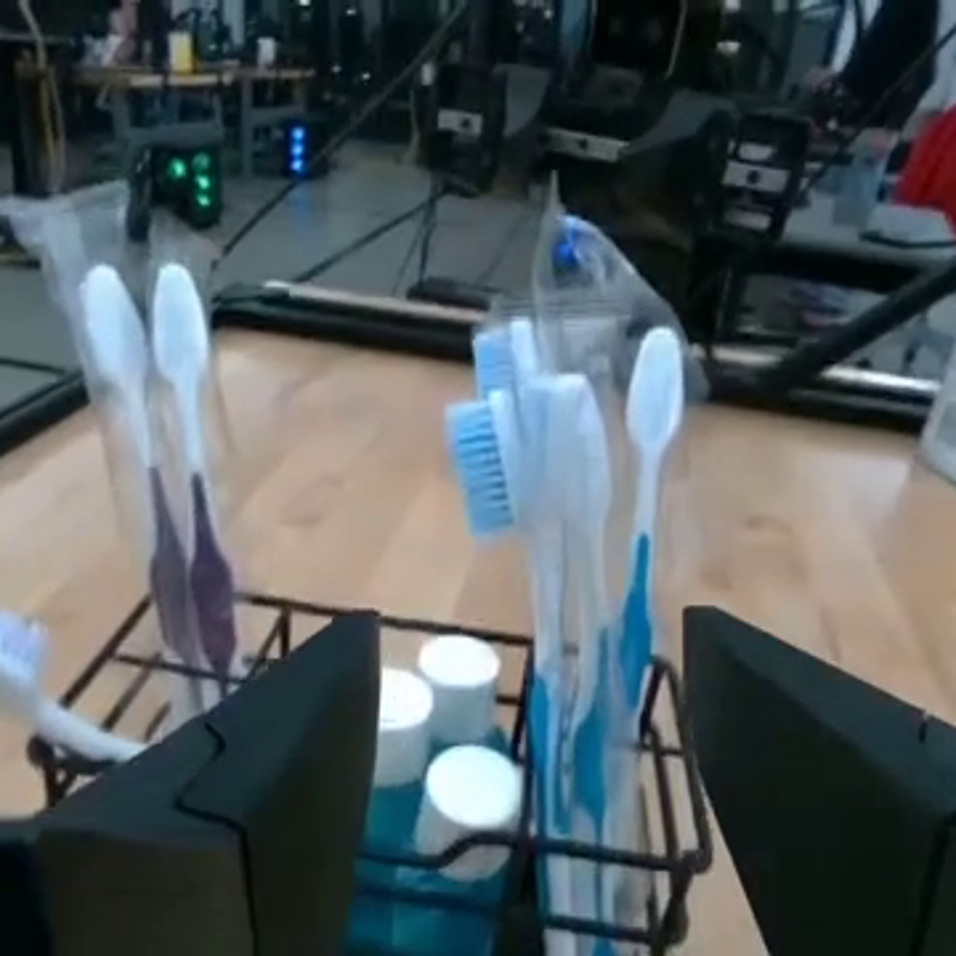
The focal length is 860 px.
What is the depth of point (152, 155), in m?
4.634
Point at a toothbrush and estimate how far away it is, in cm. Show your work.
Pixel: (181, 317)
Opposite edges: (173, 263), (215, 675)
Size in the image = √((215 − 173)² + (675 − 263)²) = 414 px
Actual size ≈ 11.1 cm
Distance from the camera = focal length × actual size / size in the image = 860 × 11.1 / 414 = 23.1 cm
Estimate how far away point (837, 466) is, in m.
0.641
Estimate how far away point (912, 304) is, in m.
0.681
